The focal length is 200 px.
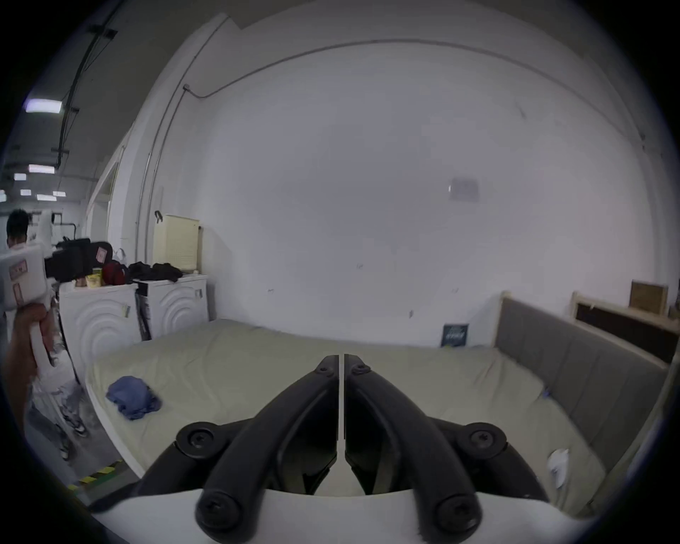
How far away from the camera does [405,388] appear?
2.251ft

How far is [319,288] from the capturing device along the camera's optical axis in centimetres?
133.8

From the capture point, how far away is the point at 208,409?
0.47 meters

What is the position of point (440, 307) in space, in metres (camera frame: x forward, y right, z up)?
(1.155, 0.632, -0.225)

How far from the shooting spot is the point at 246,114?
1.44 m

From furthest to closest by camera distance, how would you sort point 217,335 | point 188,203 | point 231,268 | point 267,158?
1. point 188,203
2. point 231,268
3. point 267,158
4. point 217,335

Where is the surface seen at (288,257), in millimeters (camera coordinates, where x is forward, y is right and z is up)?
(1385, -366, 105)

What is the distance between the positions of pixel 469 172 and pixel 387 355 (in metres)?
1.26

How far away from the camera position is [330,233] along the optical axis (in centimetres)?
130.1

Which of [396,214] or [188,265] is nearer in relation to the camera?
[396,214]

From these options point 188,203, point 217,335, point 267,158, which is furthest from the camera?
point 188,203

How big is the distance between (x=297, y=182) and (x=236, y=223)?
2.055 feet

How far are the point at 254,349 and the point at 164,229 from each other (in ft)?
3.95

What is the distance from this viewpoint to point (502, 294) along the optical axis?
1.00 meters

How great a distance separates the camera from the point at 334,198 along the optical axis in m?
1.28

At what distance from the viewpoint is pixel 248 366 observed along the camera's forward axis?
806 millimetres

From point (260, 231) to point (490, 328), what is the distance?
178.3 centimetres

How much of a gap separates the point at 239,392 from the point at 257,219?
122.3 centimetres

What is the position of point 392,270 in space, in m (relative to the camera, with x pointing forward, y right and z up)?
(1.219, 0.323, 0.014)

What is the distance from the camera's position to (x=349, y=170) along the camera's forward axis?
1247mm

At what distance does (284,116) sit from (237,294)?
157.1 centimetres

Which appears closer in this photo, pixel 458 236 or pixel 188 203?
pixel 458 236

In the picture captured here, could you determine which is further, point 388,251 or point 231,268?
point 231,268
